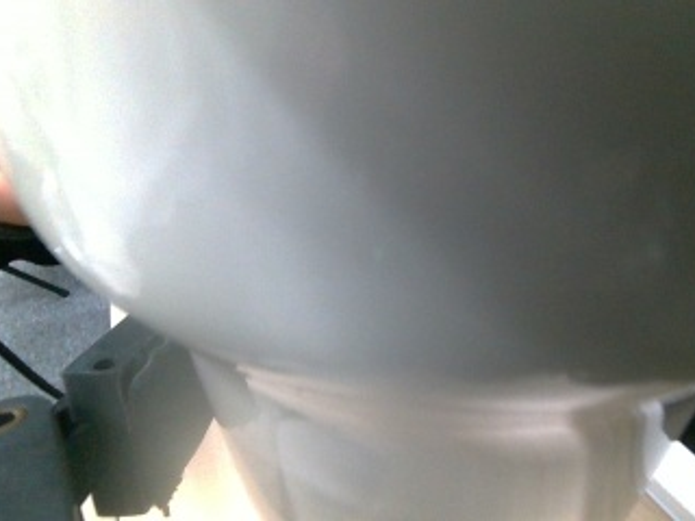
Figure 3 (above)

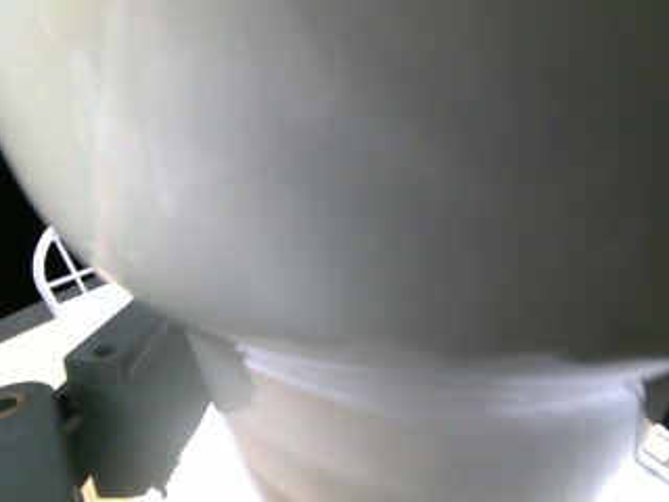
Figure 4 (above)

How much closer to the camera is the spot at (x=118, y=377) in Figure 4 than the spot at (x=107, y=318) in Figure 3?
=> 1428 mm
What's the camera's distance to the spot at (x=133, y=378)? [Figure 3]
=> approximately 70 mm
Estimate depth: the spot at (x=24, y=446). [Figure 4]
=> approximately 59 mm
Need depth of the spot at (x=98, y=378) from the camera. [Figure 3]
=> approximately 67 mm
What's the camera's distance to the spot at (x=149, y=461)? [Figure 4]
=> approximately 74 mm
